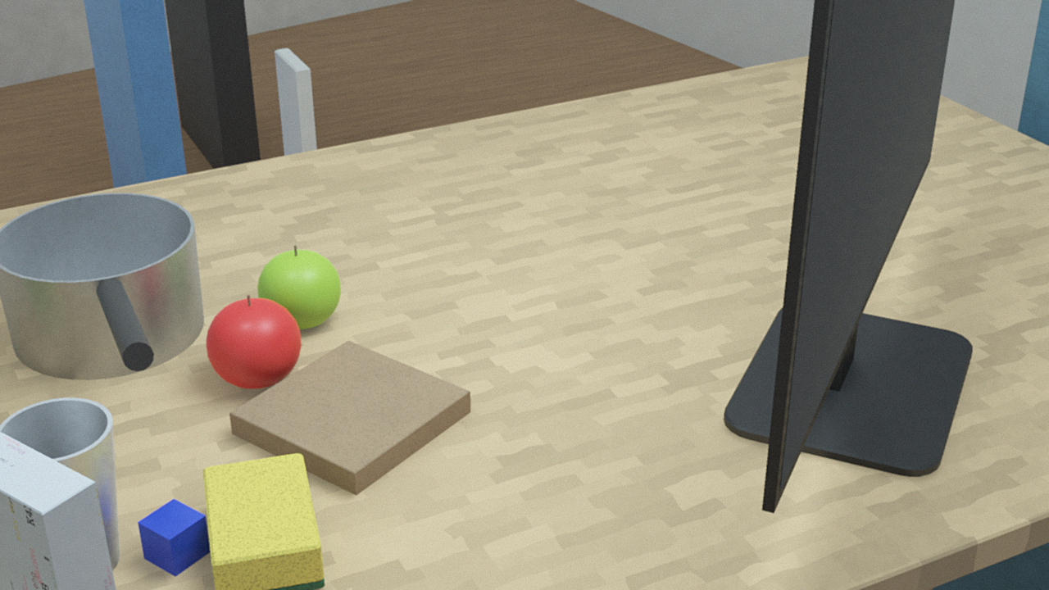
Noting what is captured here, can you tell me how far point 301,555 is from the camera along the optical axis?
0.916 metres

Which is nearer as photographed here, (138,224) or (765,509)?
(765,509)

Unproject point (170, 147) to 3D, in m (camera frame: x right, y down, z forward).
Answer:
(-0.776, -0.324, 3.027)

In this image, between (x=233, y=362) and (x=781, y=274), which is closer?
(x=233, y=362)

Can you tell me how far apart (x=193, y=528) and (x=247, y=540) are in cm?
4.9

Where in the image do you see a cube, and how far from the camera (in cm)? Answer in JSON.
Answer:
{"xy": [174, 537], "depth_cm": 93.3}

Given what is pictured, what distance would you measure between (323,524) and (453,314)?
31.2 cm

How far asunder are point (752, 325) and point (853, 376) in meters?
0.121

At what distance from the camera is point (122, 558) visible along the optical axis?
0.963 metres

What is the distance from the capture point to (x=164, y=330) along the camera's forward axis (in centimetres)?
117.3

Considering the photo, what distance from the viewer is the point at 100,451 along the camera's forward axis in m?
0.895

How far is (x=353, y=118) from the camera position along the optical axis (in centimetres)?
417.3

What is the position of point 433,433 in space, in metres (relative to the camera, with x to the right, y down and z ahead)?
(-0.071, 0.108, 1.083)

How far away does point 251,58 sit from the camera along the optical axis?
4.637 metres

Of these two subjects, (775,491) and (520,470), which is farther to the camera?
(520,470)

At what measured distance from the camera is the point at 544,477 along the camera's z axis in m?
1.043

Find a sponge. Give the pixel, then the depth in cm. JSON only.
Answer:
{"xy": [263, 525], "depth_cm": 93.5}

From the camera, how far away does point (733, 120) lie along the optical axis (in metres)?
1.660

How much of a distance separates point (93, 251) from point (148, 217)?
65 millimetres
